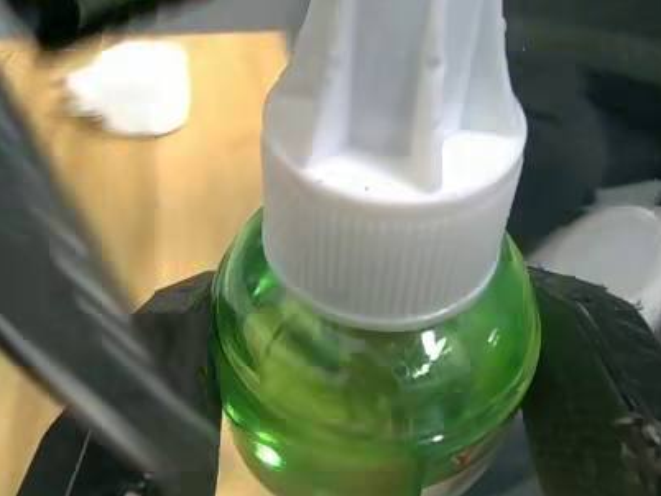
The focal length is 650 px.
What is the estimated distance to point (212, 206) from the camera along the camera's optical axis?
389mm

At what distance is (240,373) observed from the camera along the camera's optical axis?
0.075 meters

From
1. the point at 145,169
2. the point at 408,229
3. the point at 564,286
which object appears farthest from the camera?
the point at 145,169

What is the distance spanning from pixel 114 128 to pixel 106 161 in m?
0.033

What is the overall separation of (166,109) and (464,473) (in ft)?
1.365

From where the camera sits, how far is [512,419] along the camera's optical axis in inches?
3.03

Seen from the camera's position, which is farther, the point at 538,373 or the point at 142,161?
the point at 142,161

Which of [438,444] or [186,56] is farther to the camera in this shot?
[186,56]

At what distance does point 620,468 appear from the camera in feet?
0.206

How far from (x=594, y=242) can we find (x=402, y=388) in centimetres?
33.0

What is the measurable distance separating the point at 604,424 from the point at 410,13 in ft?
0.145

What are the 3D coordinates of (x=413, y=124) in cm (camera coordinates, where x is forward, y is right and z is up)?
(5.5, 0.7, 1.1)

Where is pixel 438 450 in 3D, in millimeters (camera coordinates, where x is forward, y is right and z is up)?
(70, 11, -22)

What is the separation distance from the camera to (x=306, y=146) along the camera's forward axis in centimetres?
5.7

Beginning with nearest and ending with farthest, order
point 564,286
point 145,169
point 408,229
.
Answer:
point 408,229, point 564,286, point 145,169

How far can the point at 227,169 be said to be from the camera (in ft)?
1.362

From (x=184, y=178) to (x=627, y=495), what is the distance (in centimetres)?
37.1

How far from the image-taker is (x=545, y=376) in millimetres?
78

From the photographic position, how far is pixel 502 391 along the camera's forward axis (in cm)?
7.2

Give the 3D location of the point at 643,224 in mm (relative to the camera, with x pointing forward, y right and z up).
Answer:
(339, 162, 13)

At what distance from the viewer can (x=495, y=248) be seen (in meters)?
0.064

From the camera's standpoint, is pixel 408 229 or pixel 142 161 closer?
pixel 408 229

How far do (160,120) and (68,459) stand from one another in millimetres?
406
